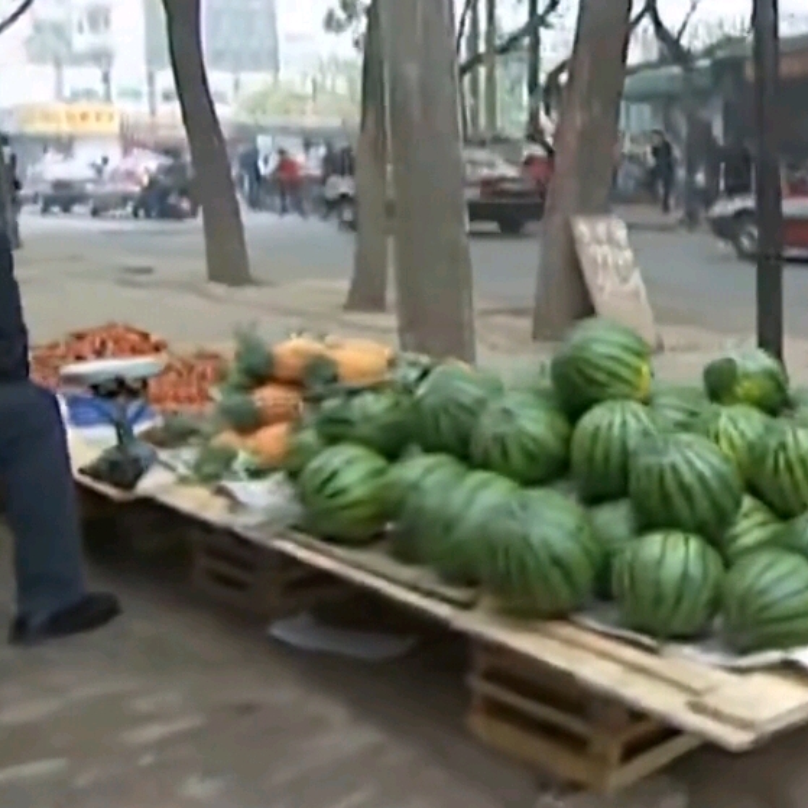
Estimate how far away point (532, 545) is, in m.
3.63
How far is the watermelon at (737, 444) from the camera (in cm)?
403.5
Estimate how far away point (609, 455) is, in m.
3.99
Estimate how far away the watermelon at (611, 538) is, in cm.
378.9
